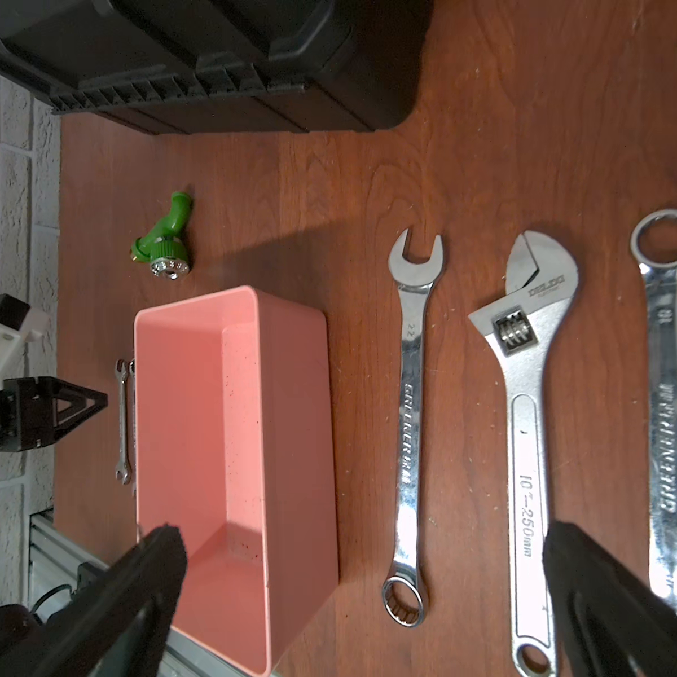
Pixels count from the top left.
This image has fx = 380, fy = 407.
The approach depth from the fingertips to the pink box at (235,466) is about 21.5 centimeters.
Compared with the jaws, the pink box is off to the left.
